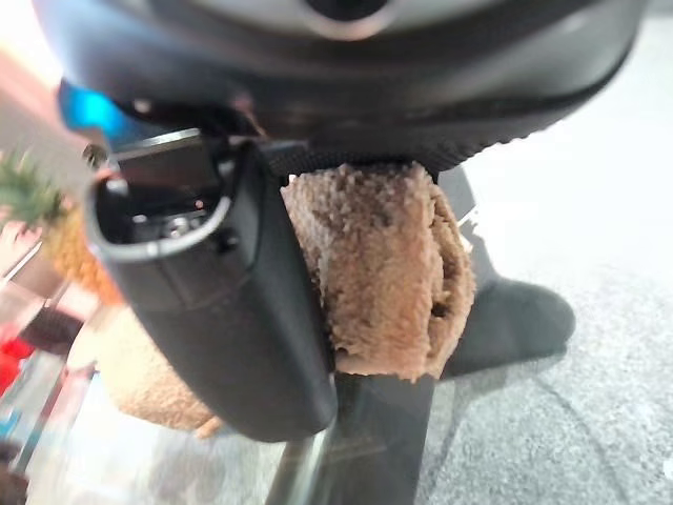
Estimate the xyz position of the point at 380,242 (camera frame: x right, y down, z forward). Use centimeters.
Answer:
(1.0, -0.5, 7.3)

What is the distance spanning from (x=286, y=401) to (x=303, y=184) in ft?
0.17

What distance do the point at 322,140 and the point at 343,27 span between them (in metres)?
0.02

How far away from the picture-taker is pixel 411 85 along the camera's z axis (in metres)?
0.04

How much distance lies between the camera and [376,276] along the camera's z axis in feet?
0.24

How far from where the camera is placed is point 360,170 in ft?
0.23

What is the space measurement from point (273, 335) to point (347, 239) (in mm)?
28

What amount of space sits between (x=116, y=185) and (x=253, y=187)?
2.2cm

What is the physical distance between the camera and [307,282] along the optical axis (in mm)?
70

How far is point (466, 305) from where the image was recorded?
0.08 metres

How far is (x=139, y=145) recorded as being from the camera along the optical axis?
4.8 centimetres

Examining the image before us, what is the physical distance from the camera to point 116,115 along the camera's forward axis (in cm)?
11.3

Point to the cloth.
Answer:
[384,263]

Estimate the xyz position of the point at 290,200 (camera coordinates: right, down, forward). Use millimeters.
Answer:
(-11, -16, 82)

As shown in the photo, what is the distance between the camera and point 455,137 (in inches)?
1.81

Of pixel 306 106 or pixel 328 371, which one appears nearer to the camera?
pixel 306 106

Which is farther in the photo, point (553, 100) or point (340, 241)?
point (340, 241)
